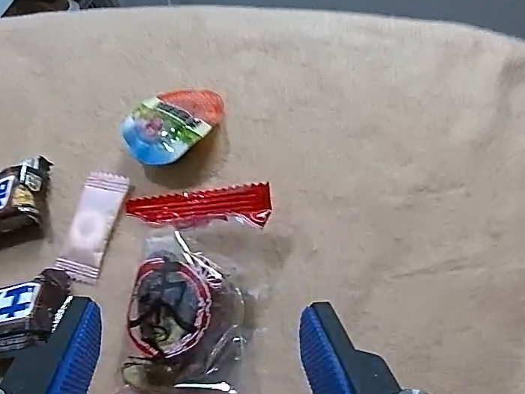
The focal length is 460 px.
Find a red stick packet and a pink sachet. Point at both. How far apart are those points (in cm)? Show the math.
Red stick packet: at (200, 204), depth ≈ 16.4 cm
Pink sachet: at (92, 234), depth ≈ 19.4 cm
Gap in the image plane ≈ 4.8 cm
Depth gap = 19.4 - 16.4 = 3.0 cm
Total distance = √(gap in the image plane² + depth gap²) = √(4.8² + 3.0²) = 5.7 cm
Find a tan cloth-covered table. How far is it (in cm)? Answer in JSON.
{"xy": [455, 185], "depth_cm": 16.1}
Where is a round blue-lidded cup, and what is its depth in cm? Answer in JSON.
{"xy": [170, 125], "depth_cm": 19.0}
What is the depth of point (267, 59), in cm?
21.7
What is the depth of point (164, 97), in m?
0.207
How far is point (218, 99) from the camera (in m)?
0.209
